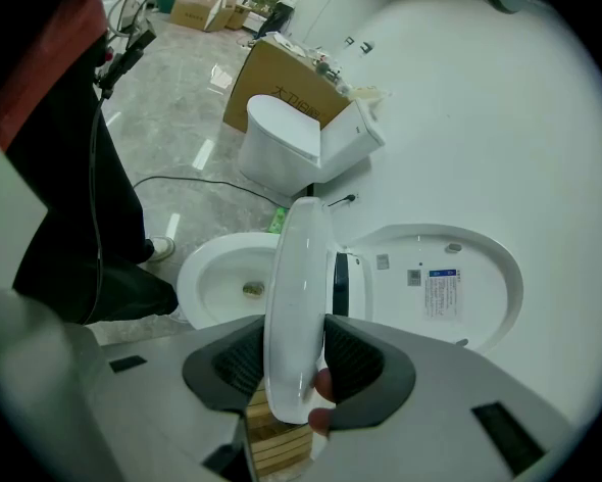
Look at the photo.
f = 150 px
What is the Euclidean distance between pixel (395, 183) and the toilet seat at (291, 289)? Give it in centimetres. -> roughly 73.6 cm
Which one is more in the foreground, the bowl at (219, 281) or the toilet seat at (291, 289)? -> the toilet seat
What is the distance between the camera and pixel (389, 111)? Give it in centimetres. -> roughly 69.4 cm
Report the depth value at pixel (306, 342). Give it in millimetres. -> roughly 90 mm
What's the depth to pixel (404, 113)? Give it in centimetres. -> roughly 60.4 cm
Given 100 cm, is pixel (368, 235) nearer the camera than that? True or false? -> true
